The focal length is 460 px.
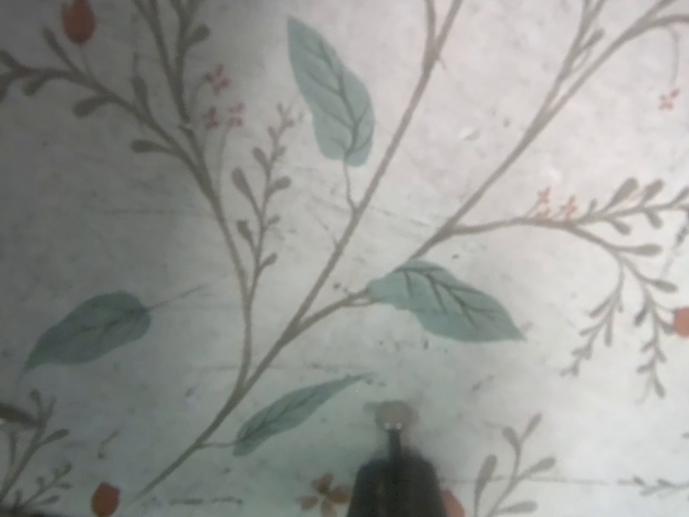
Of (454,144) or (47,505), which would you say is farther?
(47,505)

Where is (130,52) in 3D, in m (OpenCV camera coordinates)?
(-0.035, -0.032, 0.078)

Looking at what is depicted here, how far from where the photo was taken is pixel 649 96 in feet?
0.244

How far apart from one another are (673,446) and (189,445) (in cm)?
10.0

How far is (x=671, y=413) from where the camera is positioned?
9.2 cm

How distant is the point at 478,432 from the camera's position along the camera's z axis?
0.313 feet

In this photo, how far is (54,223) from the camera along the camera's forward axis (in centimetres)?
8.8

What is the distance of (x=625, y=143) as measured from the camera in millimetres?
77

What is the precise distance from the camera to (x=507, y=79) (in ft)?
0.247

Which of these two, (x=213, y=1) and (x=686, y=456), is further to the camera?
(x=686, y=456)

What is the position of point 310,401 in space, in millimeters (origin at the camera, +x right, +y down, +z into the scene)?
(-6, 26, 95)

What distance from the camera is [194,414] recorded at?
0.098m

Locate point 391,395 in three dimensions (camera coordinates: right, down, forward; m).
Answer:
(0.010, 0.025, 0.094)

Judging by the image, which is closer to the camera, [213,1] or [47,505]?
[213,1]

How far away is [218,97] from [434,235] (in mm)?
44

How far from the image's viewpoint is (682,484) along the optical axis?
0.097 m

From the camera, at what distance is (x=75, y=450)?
102 millimetres

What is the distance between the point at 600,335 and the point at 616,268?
1.3 cm

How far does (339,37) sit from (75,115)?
46 millimetres

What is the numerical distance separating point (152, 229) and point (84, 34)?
0.032m

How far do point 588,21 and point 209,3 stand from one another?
0.062 meters
